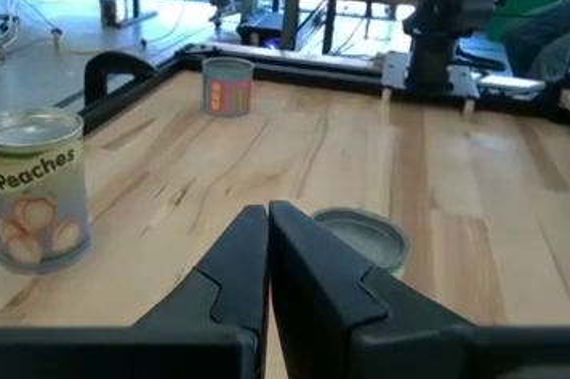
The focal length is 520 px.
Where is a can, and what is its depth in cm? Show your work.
Pixel: (31, 138)
Endpoints: (29, 108), (41, 273)
Apparent size = √((41 − 29)² + (273 − 108)²) = 165 px
Real size ≈ 11.6 cm
Depth = focal length × real size ÷ apparent size = 520 × 11.6 ÷ 165 = 36.6 cm
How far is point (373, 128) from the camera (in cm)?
63.0
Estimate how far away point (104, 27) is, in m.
4.39
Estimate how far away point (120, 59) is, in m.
0.71
